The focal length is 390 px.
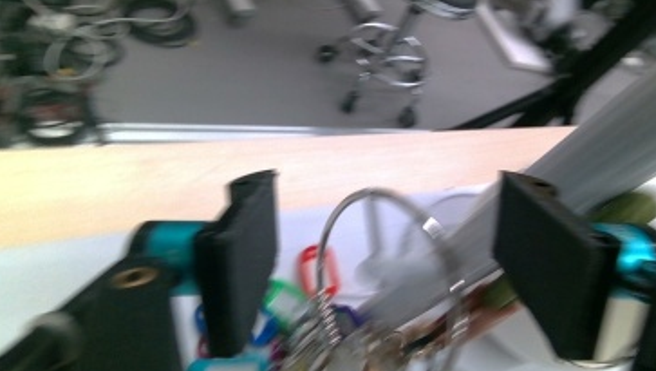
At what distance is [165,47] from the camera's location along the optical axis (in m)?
1.209

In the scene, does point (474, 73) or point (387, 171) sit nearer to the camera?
point (387, 171)

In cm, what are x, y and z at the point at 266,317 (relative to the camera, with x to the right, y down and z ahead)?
(-3.6, 7.8, 23.3)

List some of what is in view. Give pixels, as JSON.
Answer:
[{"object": "metal key ring", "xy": [376, 263]}]

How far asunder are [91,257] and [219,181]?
0.102m

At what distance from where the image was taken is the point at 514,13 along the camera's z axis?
81.90 inches

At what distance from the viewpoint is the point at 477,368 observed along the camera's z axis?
25.9cm

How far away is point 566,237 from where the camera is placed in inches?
2.70

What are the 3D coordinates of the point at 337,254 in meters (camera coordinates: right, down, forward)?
(0.007, 0.050, 0.287)

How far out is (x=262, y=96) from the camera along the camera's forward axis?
1.244m

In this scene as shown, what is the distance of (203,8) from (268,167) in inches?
49.45

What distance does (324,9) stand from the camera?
161.2 cm

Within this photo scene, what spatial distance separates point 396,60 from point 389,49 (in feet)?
0.450

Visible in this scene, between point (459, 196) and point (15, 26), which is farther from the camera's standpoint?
point (15, 26)

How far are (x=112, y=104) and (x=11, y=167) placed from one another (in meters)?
0.876

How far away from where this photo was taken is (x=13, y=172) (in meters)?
0.263

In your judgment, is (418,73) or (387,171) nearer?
(387,171)

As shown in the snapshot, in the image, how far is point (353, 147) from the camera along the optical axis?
1.239ft
